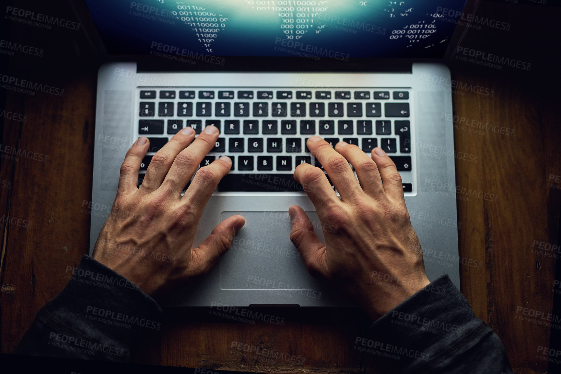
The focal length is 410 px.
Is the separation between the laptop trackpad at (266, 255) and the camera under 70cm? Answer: Yes.
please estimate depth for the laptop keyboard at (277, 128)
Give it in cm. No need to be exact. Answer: 40
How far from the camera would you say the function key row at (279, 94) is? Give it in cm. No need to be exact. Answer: 41
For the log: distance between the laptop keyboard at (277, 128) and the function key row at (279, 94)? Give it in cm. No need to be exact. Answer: 4
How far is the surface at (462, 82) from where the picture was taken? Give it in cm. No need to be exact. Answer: 44
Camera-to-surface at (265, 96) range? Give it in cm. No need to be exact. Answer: 41
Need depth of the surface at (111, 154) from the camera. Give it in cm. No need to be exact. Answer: 40
